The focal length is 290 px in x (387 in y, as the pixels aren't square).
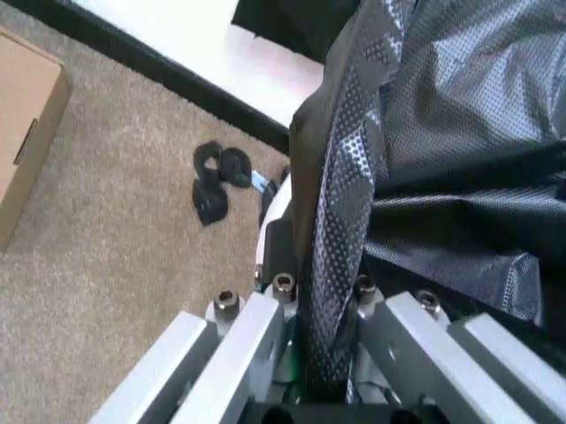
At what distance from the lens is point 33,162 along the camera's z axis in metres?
0.349

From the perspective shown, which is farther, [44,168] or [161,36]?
[161,36]

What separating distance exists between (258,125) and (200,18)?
0.609ft

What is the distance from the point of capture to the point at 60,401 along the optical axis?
325mm

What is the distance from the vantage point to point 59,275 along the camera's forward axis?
0.355m

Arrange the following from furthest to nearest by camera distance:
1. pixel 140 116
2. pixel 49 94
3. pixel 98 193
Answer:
pixel 140 116 > pixel 98 193 > pixel 49 94

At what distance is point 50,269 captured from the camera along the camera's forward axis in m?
0.351

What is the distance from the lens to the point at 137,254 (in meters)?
0.411

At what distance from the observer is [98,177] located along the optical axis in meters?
0.409

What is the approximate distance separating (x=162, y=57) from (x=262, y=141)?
0.211 m

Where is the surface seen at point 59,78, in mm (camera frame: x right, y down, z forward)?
(-290, -132, 367)

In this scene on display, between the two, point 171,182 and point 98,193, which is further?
point 171,182

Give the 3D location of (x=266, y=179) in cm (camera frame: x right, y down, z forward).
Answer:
(-3.1, -4.9, 56.8)

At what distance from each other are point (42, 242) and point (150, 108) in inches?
8.57

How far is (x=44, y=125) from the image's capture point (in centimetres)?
35.6

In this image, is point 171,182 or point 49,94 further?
point 171,182

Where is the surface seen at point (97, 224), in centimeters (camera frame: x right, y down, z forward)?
(-25.7, 1.2, 39.3)

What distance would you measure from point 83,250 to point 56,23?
26.5cm

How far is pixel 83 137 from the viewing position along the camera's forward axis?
412mm

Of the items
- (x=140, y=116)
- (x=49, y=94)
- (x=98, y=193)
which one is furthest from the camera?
(x=140, y=116)

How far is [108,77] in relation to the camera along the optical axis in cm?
45.2

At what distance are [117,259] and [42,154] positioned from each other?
0.138 meters

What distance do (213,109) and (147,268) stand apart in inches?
9.66
